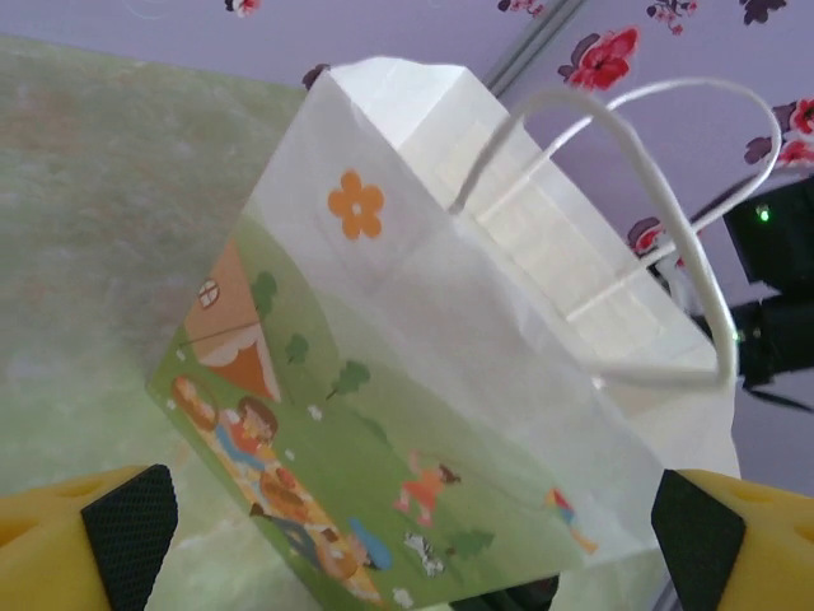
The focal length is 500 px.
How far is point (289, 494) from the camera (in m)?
0.300
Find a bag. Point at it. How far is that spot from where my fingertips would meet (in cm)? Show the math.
Where the fingertips would meet: pixel (412, 461), depth ≈ 9.5 cm
Bag: pixel (379, 369), depth ≈ 21.5 cm
Forward = object depth - fingertip depth = 21.5 - 9.5 = 12.0 cm
Right of the fingertips ≈ -1.3 cm
Down from the fingertips ≈ -0.2 cm
Distance = √(forward² + right² + down²) = √(12.0² + (-1.3)² + (-0.2)²) = 12.1 cm
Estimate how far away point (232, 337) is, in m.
0.260
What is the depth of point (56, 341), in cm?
32.3
